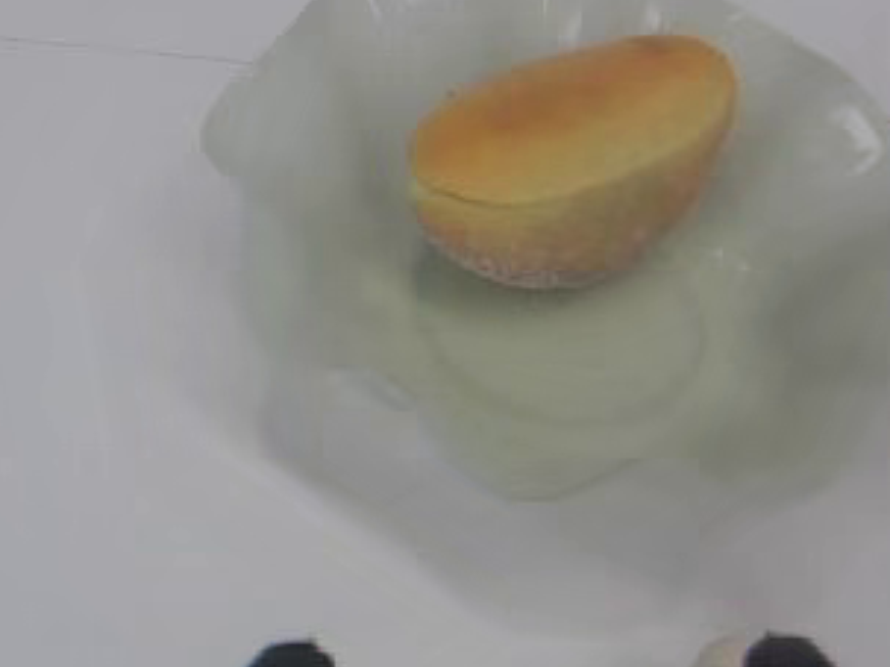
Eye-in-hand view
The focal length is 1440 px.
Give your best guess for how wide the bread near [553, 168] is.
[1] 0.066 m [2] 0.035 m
[1] 0.066 m
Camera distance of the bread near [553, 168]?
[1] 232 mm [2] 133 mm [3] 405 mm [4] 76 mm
[3] 405 mm
